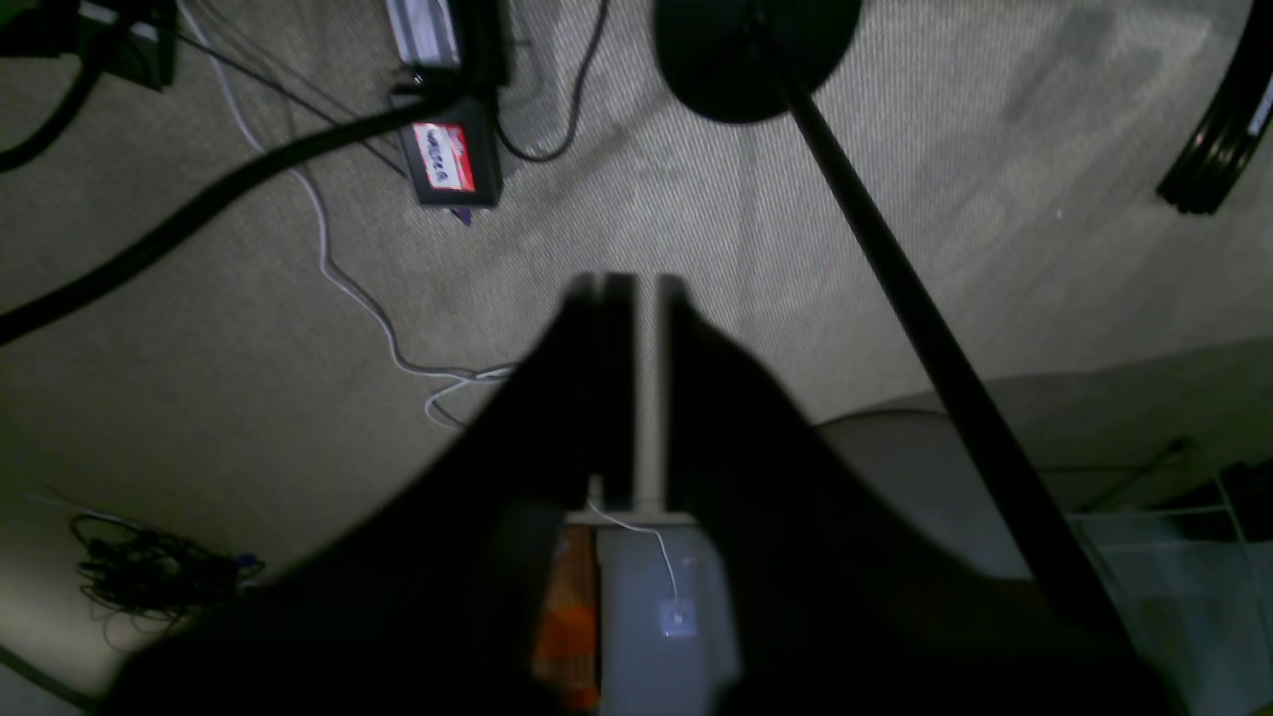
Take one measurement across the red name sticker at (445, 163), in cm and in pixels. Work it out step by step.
Actual size ≈ 7.2 cm
Edges: (437, 125), (452, 190)
Size in the image = √((452 - 437)² + (190 - 125)²) = 67 px
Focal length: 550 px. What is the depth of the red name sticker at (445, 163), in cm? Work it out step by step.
Depth = focal length · actual size / size in the image = 550 · 7.2 / 67 = 59.1 cm
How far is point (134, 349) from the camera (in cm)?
93.7
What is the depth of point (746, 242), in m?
0.819
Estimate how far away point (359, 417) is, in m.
1.098
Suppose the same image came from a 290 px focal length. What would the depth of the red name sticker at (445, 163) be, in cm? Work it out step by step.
Depth = focal length · actual size / size in the image = 290 · 7.2 / 67 = 31.2 cm
